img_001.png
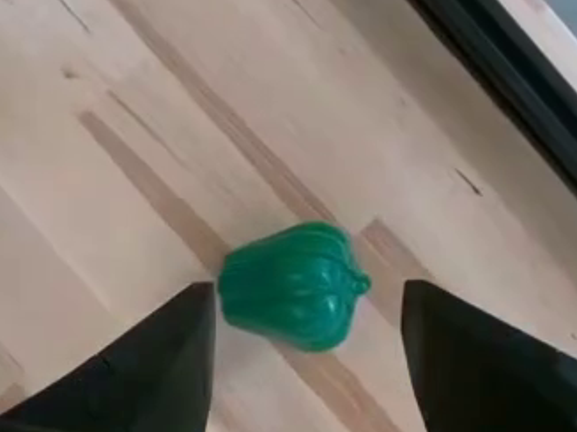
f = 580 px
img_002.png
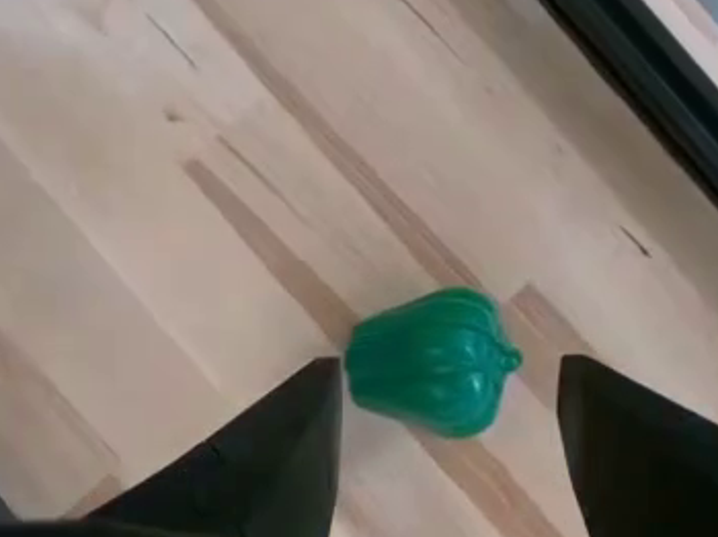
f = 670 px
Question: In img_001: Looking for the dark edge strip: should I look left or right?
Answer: Right.

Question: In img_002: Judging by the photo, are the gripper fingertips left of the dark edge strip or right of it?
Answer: Left.

